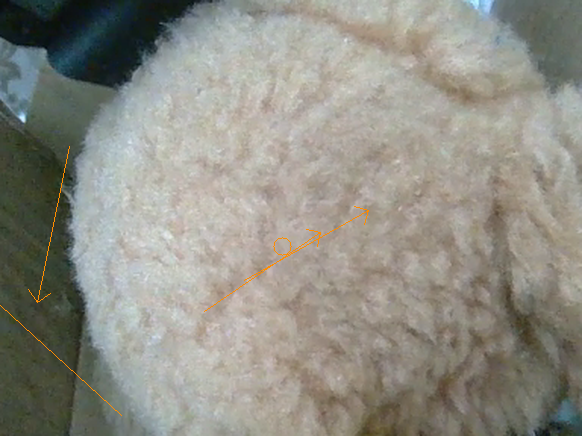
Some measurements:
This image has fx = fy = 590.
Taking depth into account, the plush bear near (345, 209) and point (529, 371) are 35 millimeters apart.
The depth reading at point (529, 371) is 81 millimeters.
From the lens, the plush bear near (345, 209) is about 78 millimeters away.
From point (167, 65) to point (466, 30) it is 45 millimeters.
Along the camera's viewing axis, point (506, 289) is 80 millimeters out.
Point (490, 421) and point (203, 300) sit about 44 millimeters from each other.
